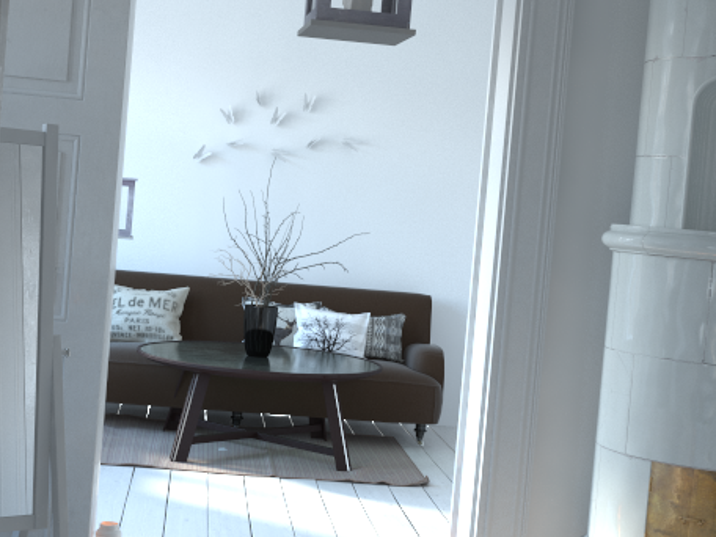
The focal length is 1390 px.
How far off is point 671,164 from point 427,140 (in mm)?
4422

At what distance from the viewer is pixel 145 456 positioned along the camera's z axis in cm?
691

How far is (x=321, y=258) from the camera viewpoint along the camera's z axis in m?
8.68

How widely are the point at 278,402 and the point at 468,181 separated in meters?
2.02

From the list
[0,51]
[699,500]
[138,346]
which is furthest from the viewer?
[138,346]

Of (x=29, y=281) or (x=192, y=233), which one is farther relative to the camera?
(x=192, y=233)

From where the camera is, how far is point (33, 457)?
3876mm

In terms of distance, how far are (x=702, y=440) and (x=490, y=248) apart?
3.27ft

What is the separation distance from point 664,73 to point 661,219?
0.46 metres

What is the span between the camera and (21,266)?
3.85 metres

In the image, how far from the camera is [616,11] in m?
4.75

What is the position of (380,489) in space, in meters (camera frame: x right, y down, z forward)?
(0.11, 1.05, 6.67)

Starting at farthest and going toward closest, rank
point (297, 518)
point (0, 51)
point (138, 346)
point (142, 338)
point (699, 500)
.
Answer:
point (142, 338) > point (138, 346) > point (297, 518) > point (699, 500) > point (0, 51)

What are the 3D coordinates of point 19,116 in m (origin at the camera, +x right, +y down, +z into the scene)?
(-1.08, -0.48, 4.41)

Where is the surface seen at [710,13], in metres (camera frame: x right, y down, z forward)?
(1.07, -0.78, 4.28)

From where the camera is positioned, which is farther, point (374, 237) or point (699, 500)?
point (374, 237)

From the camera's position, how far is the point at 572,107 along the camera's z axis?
4.75 m

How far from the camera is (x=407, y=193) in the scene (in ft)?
28.6

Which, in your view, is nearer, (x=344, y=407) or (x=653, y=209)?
(x=653, y=209)

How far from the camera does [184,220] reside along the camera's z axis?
8.57 m

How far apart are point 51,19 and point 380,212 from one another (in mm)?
4454

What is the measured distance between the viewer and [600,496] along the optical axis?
177 inches

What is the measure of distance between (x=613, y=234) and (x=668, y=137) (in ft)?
1.14
